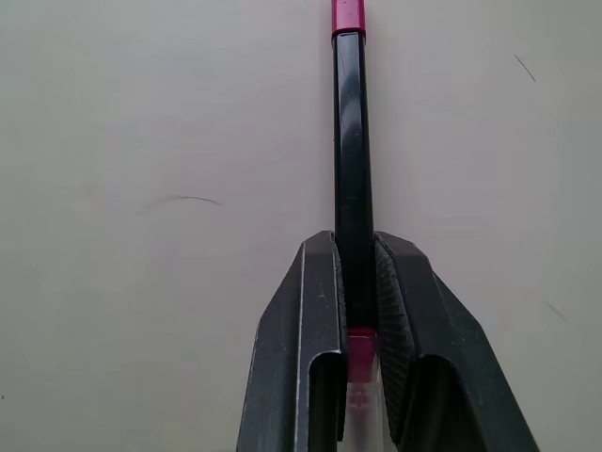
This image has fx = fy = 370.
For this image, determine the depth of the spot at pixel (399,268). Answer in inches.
2.9 inches.

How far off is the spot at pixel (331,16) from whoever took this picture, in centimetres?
11.0 centimetres.

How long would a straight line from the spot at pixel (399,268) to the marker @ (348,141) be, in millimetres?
40 millimetres.

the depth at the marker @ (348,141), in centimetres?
9.9 centimetres.

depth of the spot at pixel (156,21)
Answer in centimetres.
12.1 centimetres.

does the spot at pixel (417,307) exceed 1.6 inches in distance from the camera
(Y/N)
Y.

